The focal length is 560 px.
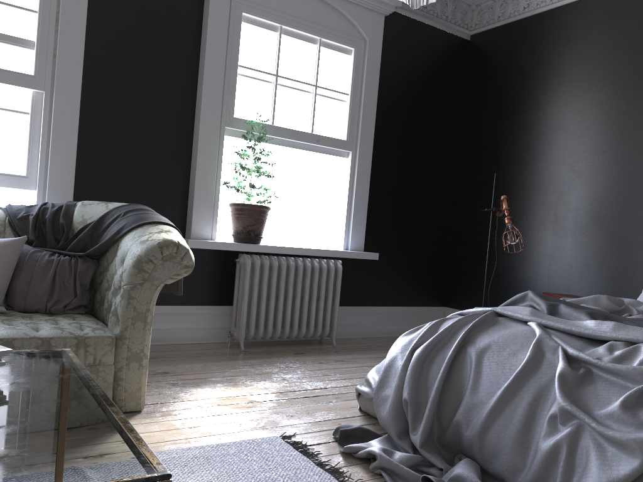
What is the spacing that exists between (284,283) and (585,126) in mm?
3184

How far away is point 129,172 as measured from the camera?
14.8ft

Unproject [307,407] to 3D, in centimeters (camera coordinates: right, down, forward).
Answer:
(-8, 93, 335)

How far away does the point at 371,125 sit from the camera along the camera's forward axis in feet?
18.5

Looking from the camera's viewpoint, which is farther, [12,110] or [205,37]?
[205,37]

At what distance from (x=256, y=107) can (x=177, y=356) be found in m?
2.27

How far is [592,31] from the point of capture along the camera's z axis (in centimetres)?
524

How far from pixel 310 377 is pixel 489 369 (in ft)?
5.67

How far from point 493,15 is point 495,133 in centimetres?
132

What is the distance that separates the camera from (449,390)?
2.70 meters

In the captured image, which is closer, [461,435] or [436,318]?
[461,435]

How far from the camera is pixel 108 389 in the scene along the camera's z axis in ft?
9.54

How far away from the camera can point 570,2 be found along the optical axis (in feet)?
17.9

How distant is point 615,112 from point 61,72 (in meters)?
4.64

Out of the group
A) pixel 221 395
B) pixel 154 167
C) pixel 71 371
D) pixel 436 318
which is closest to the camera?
pixel 71 371

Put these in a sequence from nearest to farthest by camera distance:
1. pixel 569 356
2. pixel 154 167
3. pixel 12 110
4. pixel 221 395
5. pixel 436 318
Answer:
pixel 569 356
pixel 221 395
pixel 12 110
pixel 154 167
pixel 436 318

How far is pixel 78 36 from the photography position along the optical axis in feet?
13.4

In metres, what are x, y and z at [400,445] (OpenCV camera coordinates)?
(0.38, 0.92, 2.66)

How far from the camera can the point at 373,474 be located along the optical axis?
246cm

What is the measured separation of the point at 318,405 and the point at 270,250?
1.84 metres

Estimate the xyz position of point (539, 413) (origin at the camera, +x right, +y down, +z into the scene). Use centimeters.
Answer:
(92, 68, 236)

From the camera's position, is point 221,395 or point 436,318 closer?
point 221,395

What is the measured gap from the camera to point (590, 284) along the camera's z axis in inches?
201
